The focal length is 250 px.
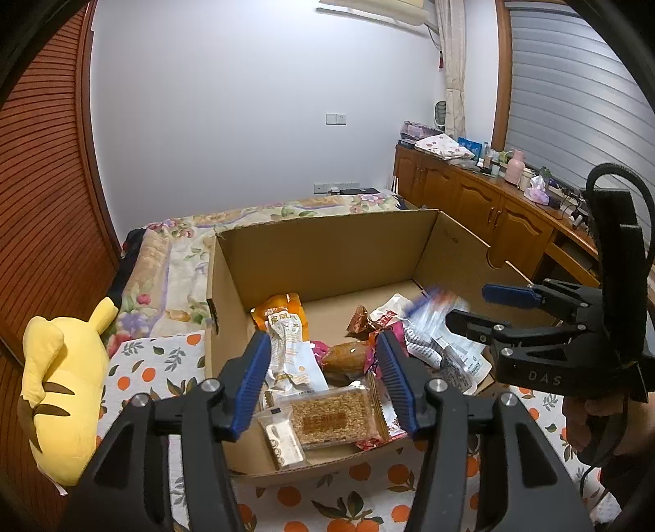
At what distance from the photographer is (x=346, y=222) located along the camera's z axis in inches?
11.86

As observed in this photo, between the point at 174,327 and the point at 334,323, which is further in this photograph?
the point at 174,327

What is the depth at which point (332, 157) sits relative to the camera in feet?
6.42

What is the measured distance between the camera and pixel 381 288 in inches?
14.95

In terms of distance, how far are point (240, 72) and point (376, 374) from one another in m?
1.97

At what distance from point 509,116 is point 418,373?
2148 millimetres

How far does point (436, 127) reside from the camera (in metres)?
1.94

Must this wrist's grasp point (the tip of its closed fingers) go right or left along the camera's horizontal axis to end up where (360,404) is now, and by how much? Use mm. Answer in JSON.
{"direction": "right", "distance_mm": 31}

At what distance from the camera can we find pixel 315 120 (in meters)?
1.72

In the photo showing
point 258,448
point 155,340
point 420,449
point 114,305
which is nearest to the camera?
point 258,448

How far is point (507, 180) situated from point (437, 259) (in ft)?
5.07

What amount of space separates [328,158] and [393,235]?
1.85m

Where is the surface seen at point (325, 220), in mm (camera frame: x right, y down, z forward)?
(0, -60, 292)

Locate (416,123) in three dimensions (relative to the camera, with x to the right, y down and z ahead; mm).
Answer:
(789, -1278, 1799)

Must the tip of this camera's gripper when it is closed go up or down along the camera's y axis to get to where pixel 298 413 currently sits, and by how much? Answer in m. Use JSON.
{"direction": "down", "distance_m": 0.091}

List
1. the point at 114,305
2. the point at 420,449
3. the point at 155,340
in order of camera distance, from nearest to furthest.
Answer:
1. the point at 420,449
2. the point at 155,340
3. the point at 114,305

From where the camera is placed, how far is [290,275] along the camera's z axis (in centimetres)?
31.7

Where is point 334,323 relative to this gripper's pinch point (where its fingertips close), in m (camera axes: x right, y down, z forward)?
(0.012, 0.032, 0.191)

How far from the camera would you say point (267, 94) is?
58.05 inches

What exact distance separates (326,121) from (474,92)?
128.7cm

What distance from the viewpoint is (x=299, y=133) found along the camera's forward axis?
5.717 feet

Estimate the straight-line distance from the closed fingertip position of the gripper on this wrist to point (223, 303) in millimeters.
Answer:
124

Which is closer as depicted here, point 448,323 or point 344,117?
point 448,323

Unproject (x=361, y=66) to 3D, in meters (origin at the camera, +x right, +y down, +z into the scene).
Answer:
(0.292, -1.648, 1.499)

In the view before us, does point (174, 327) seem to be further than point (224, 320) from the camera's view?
Yes

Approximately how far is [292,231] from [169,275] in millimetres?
725

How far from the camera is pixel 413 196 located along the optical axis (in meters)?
2.00
